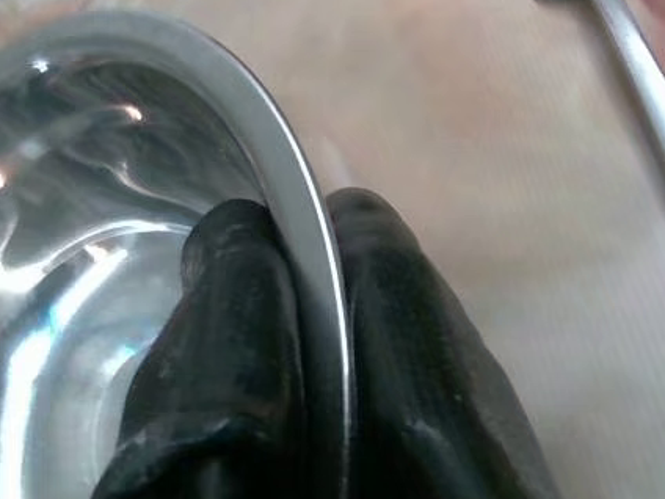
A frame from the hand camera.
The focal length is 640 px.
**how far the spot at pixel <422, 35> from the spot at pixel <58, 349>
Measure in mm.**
118 millimetres

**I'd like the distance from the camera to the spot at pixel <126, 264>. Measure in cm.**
15.2 centimetres

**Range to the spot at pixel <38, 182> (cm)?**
14.5 centimetres

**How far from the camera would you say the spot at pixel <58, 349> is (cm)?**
15.6 centimetres

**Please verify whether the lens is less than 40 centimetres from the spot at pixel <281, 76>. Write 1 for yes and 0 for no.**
1

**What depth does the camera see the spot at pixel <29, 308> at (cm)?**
15.6 centimetres

